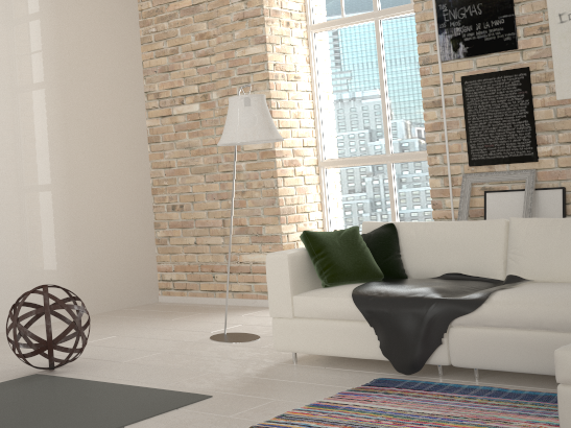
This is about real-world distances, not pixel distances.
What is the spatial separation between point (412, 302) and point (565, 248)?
0.95m

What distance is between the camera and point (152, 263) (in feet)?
30.2

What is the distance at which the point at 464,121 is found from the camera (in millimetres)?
7254

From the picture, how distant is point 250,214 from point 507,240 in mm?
3168

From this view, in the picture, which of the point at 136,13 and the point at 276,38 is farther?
the point at 136,13

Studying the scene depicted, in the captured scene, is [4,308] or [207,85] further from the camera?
[207,85]

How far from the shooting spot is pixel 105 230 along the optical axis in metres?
8.69

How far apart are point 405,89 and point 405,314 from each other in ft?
11.5

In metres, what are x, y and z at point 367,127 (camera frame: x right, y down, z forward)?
(0.73, -0.78, 8.54)

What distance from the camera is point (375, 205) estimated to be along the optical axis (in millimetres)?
8558

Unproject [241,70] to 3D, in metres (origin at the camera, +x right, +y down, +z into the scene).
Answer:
(-0.40, -1.30, 8.45)

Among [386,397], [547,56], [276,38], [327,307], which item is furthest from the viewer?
[276,38]

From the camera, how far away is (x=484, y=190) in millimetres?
7212

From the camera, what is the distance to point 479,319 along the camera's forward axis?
5.01 metres

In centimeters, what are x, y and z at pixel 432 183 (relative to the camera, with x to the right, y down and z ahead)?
(111, -25, 745)

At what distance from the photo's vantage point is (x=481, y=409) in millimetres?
4505

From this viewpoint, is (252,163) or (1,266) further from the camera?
(252,163)

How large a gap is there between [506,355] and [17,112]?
4.78 meters

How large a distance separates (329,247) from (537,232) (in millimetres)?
1176

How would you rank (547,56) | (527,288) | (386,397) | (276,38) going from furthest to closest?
(276,38) → (547,56) → (527,288) → (386,397)

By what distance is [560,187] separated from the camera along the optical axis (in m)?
6.87

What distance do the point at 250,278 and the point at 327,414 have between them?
4.11 metres

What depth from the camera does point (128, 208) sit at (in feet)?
29.4
